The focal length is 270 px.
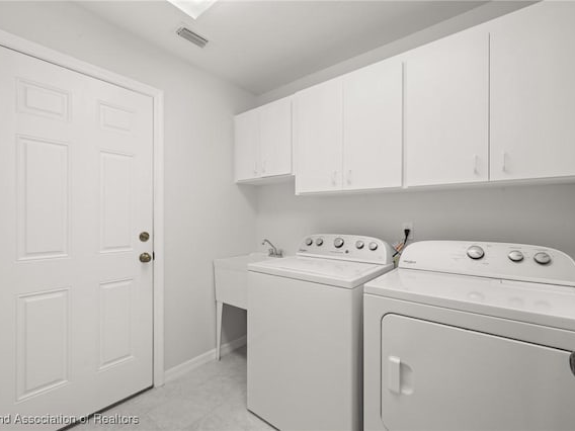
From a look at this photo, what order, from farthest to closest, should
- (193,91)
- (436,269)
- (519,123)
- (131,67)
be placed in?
1. (193,91)
2. (131,67)
3. (436,269)
4. (519,123)

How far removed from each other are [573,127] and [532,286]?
2.27 feet

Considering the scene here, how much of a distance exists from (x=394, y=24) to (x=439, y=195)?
3.76 feet

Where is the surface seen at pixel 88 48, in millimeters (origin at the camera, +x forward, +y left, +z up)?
(1609, 1201, 1011)

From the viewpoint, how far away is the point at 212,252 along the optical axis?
233cm

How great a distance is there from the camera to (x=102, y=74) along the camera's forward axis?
5.42ft

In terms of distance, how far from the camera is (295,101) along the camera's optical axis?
2073 millimetres

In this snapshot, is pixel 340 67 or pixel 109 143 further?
pixel 340 67

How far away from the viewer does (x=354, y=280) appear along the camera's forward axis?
1297mm

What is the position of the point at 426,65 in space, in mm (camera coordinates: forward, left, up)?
(1494, -744, 807)

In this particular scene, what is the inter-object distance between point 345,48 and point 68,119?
190 cm

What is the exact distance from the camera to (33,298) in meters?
1.41

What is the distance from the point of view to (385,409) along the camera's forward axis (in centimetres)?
121

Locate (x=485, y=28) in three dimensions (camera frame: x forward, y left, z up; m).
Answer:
(1.34, -0.94, 0.89)

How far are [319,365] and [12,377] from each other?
1.55m

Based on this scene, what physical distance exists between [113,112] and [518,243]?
8.33ft

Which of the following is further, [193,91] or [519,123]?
[193,91]

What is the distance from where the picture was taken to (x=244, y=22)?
175cm

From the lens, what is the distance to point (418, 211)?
1.88m

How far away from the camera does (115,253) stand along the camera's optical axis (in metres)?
1.73

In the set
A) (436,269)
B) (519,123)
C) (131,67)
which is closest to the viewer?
(519,123)

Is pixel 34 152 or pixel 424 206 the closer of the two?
pixel 34 152

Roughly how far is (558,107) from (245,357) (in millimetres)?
2581
